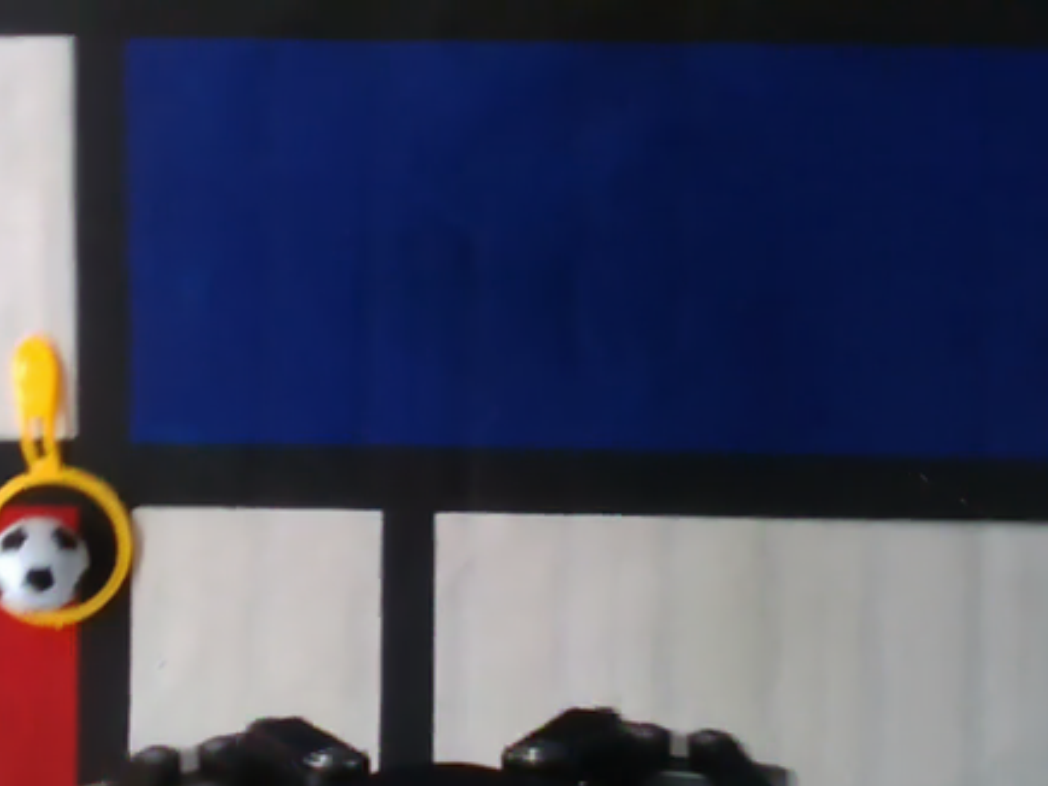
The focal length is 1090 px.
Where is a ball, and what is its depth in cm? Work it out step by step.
Position in the image: (39, 555)
Endpoints: (37, 517), (37, 611)
Size in pixels = 611 - 517 = 94 px
Real size ≈ 3.4 cm
Distance = focal length * real size / size in pixels = 1090 * 3.4 / 94 = 39.4 cm
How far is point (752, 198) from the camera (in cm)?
42.7
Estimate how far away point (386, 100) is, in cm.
42.8
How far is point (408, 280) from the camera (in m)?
0.427
